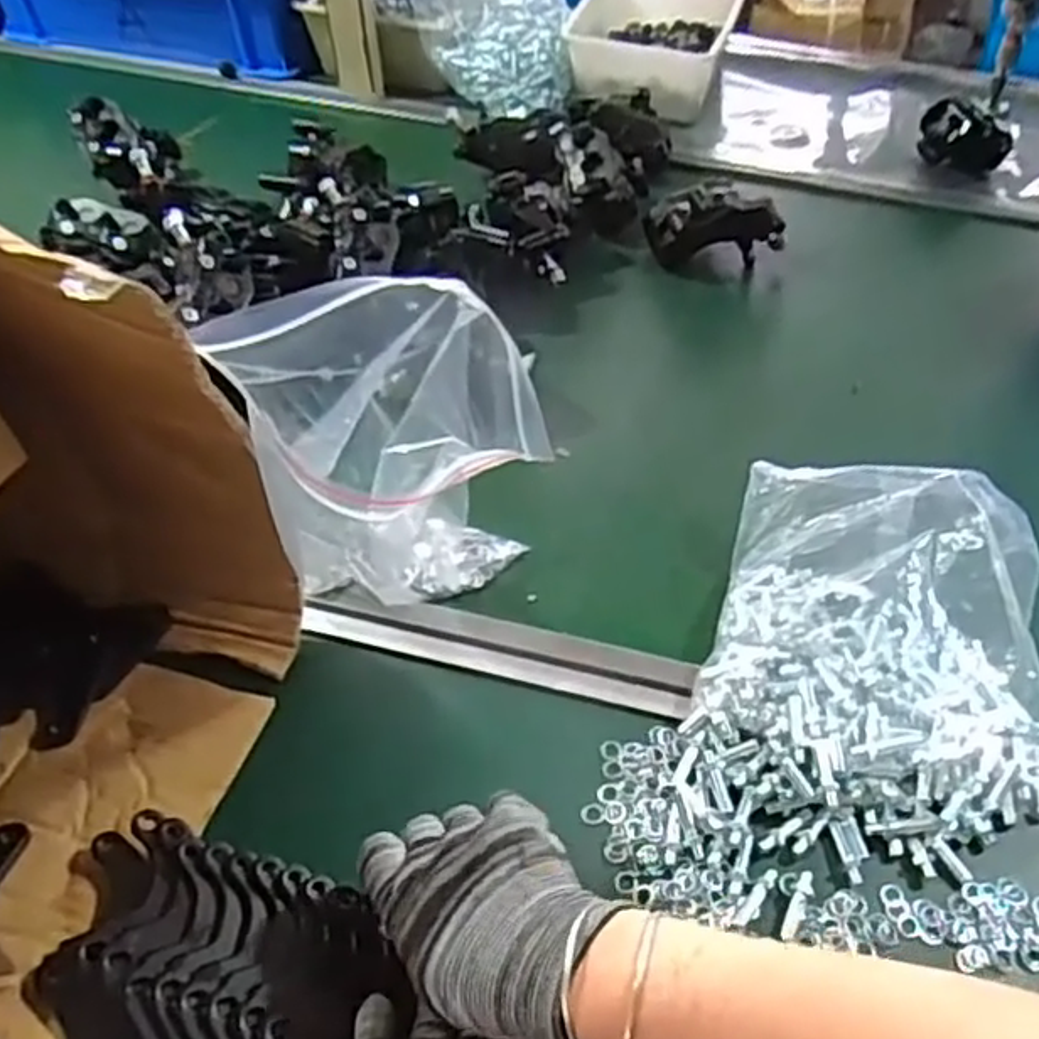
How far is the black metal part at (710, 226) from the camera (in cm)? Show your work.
Edges: (641, 223), (785, 228)
Real size ≈ 12.3 cm
Size in the image = √((785 - 641)² + (228 - 223)²) = 144 px
Focal length ≈ 1000 px
Distance = focal length × real size / size in the image = 1000 × 12.3 / 144 = 85.4 cm
